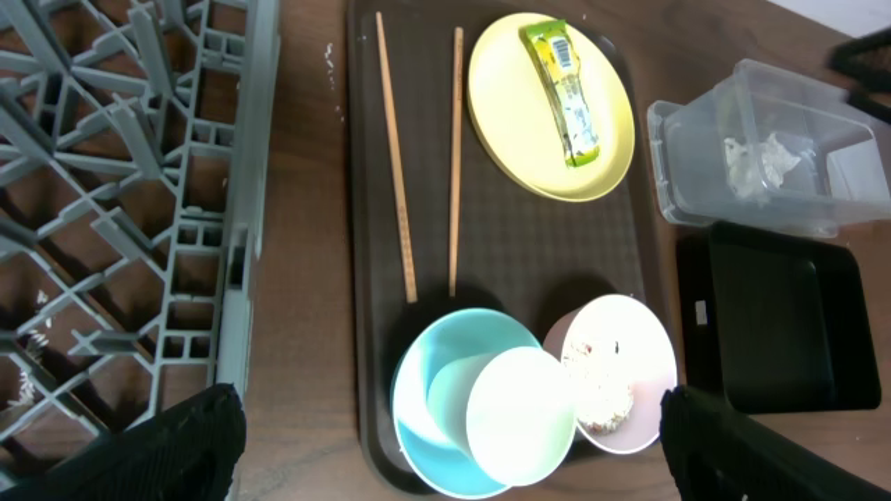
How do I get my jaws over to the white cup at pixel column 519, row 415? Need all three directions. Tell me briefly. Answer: 4.2 centimetres to the right, 12.8 centimetres down and 12.2 centimetres forward from the fingertips.
